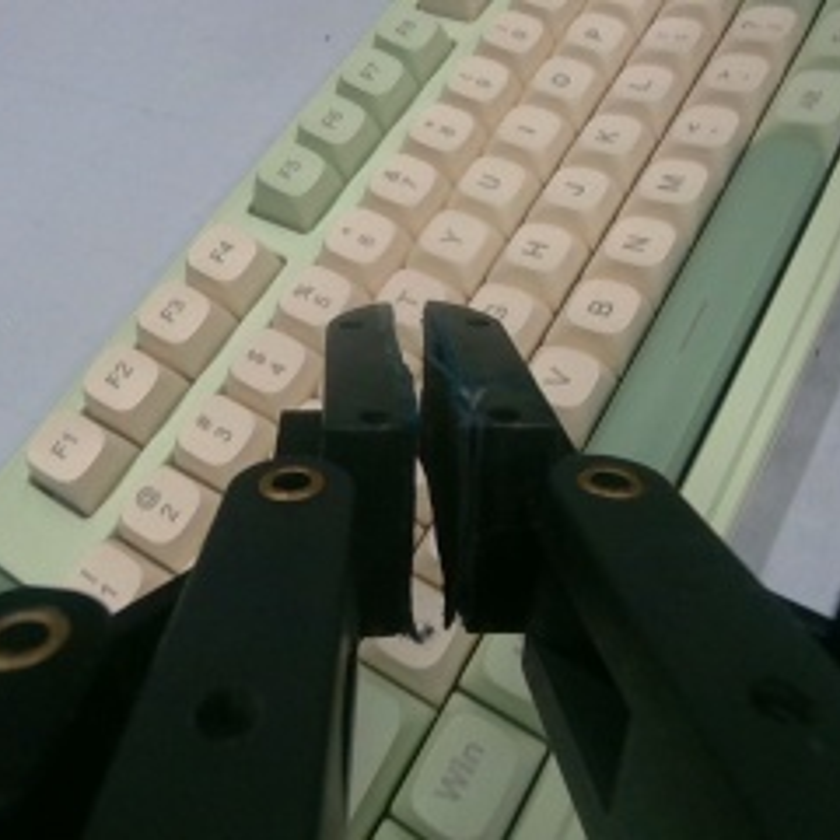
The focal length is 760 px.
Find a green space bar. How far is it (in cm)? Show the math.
Location: (663, 404)
Endpoints: (679, 281), (753, 321)
Size in the image = sqrt((753 - 679)^2 + (321 - 281)^2) = 84 px
Real size ≈ 1.7 cm
Distance = focal length * real size / size in the image = 760 * 1.7 / 84 = 15.4 cm
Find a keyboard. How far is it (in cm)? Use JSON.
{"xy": [596, 166], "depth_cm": 17.9}
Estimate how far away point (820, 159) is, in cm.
16.9
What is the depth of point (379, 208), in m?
0.182
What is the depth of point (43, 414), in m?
0.219
